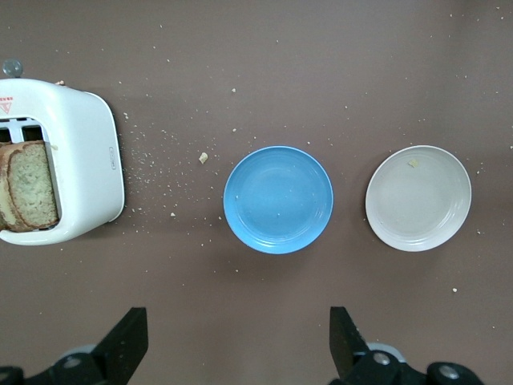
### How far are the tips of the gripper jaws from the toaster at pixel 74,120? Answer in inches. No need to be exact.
Measured at the fingertips, my distance to the toaster at pixel 74,120 is 15 inches.

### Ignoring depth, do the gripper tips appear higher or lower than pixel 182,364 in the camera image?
The gripper tips are higher in the camera image.

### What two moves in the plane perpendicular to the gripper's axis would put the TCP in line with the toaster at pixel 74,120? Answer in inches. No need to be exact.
To center the toaster at pixel 74,120 on the tool axis, the gripper moves 10 inches to the left and 6 inches up.

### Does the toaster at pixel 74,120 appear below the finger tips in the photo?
No.

